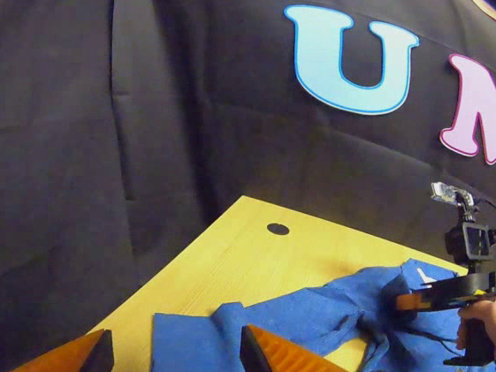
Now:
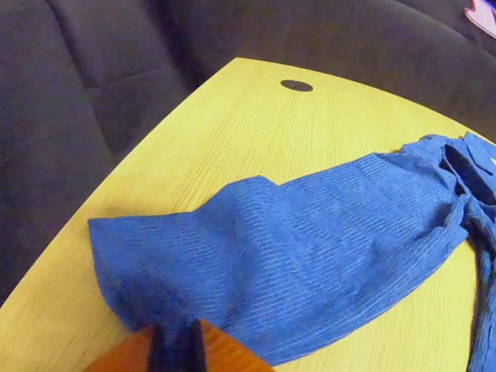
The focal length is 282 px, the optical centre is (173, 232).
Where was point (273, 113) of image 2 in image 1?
[254, 253]
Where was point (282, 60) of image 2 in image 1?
[276, 200]
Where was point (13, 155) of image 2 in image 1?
[63, 242]
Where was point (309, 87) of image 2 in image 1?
[287, 230]
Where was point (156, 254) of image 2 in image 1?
[178, 328]
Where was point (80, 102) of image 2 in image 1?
[121, 212]
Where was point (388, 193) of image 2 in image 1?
[308, 312]
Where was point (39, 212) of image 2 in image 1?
[69, 288]
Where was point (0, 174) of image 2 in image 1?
[50, 254]
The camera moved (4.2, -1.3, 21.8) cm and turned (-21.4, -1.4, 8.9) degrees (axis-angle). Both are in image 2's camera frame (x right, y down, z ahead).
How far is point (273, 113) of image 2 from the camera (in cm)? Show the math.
Match in image 1: (254, 253)
Lens distortion: too large to triangulate
Depth by eye: about 31.4 cm
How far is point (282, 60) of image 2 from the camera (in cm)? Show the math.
Match in image 1: (276, 200)
Lens distortion: too large to triangulate
Depth by eye: about 45.1 cm
